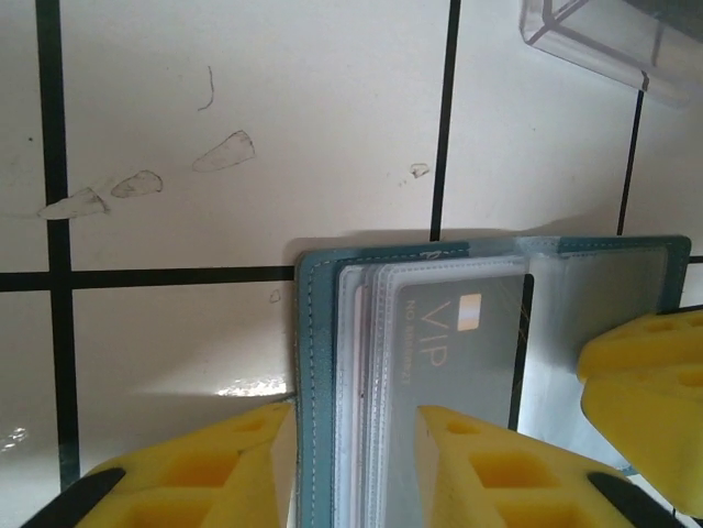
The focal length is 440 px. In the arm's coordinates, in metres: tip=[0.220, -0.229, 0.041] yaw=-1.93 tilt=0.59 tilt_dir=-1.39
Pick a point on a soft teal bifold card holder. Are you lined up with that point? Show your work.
Soft teal bifold card holder: at (589, 279)
Spot straight below the gripper: (301, 375)
Gap right in the picture ≈ 0.111 m
Gap up in the picture ≈ 0.017 m
Picture right, in the arm's axes = (cos(yaw), sin(yaw)) = (cos(-1.93), sin(-1.93)) = (-0.352, -0.936)
Picture up, in the arm's axes = (-sin(yaw), cos(yaw)) = (0.936, -0.352)
Move = gap right × picture right + gap up × picture up = 0.111 × (-0.352, -0.936) + 0.017 × (0.936, -0.352) = (-0.023, -0.110) m
Goal = tip + move = (0.220, -0.229) + (-0.023, -0.110) = (0.197, -0.339) m
Distance to move = √((-0.023)² + (-0.110)²) = 0.112 m
Lined up (within 0.02 m)? 0.112 ≥ 0.02, so no
